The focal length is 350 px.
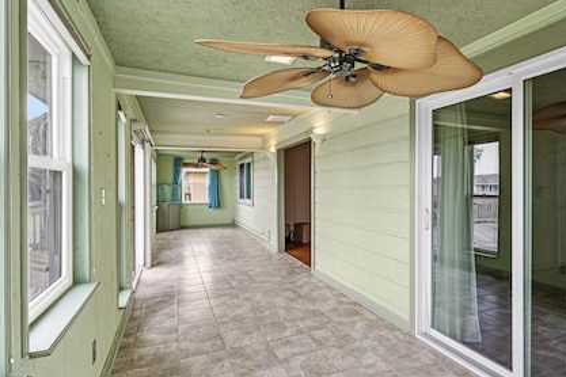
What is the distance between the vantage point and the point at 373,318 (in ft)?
11.6

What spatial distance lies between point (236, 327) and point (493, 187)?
8.67 feet

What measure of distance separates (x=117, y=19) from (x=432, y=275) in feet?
9.95

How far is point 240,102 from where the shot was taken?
388 cm

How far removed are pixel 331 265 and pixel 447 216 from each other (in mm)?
2203

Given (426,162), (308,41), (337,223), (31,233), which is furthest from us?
(337,223)

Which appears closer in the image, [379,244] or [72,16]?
[72,16]

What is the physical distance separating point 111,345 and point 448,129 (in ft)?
10.6

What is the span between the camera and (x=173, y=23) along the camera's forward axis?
7.80 ft

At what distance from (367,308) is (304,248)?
3.78 m

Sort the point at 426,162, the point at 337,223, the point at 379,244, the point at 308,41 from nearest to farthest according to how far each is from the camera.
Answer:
the point at 308,41 < the point at 426,162 < the point at 379,244 < the point at 337,223

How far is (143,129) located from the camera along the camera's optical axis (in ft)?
17.5

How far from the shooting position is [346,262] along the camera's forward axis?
435cm

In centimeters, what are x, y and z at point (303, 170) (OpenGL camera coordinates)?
(52, 41, -787)

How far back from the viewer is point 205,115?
5623 mm

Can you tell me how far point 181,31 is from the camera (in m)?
2.50

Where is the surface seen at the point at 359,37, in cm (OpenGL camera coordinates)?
(27, 52, -118)

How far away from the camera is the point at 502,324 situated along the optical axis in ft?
8.22

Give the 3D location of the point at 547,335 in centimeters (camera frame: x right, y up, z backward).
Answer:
(200, -111, -238)

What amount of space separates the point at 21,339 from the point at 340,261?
3629 mm

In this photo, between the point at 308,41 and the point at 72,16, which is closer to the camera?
the point at 72,16

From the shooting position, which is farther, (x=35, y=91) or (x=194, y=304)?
(x=194, y=304)

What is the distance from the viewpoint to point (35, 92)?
1902 millimetres
